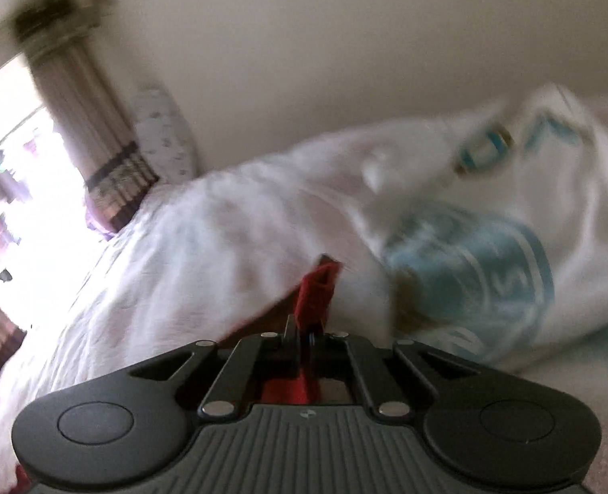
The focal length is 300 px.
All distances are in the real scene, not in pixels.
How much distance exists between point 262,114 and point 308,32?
48.0 cm

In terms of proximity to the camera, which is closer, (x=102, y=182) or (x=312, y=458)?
(x=312, y=458)

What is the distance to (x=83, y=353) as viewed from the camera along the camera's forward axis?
0.292 meters

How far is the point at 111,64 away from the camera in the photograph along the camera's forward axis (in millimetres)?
1522

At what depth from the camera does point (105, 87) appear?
5.178 feet

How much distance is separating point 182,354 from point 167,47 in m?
1.838

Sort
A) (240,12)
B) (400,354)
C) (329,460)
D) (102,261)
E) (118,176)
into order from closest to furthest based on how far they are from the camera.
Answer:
(329,460) → (400,354) → (102,261) → (240,12) → (118,176)

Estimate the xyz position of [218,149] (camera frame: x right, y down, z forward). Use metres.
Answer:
(-0.517, -0.587, 1.680)

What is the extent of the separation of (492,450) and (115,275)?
0.594m

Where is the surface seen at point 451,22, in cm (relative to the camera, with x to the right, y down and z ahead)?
(54.8, -84.9, 77.6)

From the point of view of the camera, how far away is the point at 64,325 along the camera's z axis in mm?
506

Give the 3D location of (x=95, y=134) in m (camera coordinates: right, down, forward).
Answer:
(-1.397, -0.762, 1.533)

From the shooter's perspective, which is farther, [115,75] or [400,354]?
[115,75]

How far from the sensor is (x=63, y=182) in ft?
5.999

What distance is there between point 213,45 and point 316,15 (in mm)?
555

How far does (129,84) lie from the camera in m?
1.591

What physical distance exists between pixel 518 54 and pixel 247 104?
1.254 meters

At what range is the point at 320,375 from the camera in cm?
9.1

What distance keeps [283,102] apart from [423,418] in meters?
1.395

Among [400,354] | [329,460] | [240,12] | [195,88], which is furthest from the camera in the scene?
[195,88]

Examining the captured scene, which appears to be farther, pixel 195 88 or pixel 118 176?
pixel 118 176

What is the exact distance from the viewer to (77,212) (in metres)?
1.972

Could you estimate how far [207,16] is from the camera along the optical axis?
106.5cm
